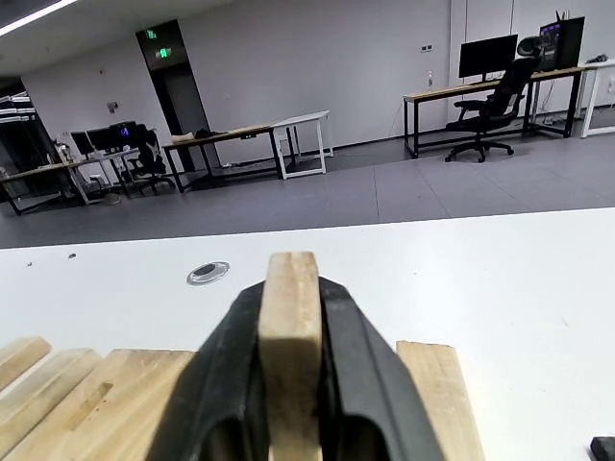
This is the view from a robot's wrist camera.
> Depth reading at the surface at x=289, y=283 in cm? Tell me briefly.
7.5 cm or so.
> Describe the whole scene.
A gripper is in the foreground over a white tabletop, with pieces of pale wood lying around it. Beyond the table is a large room with a grey floor, white walls, several desks, monitors and office chairs.
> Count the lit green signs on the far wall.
Two green signs
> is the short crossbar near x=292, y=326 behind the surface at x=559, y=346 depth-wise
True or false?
false
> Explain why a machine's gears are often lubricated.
Lubrication reduces friction and wear between the gear teeth and helps carry away heat.
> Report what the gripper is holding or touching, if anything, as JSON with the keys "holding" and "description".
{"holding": true, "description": "a light-coloured wooden bar, seen end-on between the dark jaws"}
